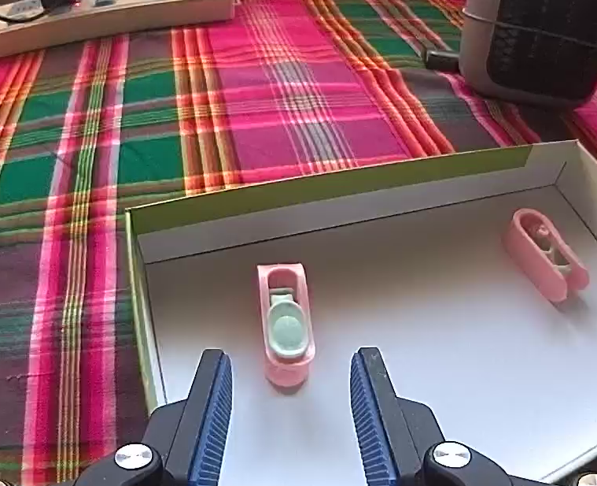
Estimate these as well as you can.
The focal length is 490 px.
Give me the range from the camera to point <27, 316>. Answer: 18.7 centimeters
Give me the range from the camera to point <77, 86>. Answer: 30.7 centimeters
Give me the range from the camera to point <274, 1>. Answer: 41.8 centimeters
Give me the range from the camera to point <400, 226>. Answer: 23.1 centimeters
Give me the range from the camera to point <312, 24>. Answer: 38.7 centimeters
